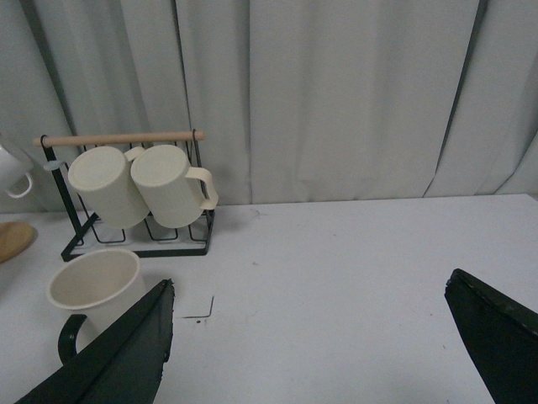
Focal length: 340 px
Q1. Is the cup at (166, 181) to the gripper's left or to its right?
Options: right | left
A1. left

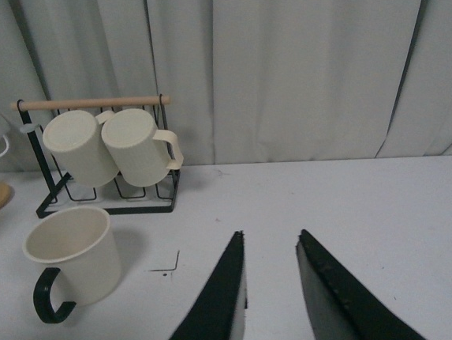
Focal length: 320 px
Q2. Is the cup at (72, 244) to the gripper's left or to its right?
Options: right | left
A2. left

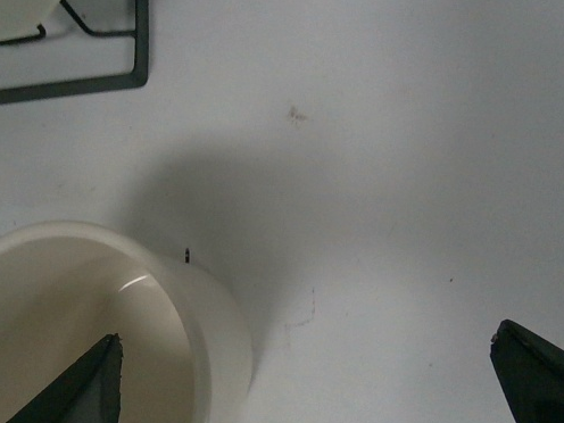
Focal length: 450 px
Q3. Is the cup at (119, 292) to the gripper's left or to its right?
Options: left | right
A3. left

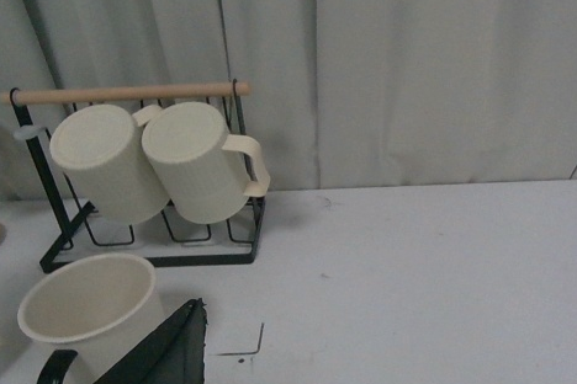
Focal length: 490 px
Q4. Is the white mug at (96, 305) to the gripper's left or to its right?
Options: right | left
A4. left

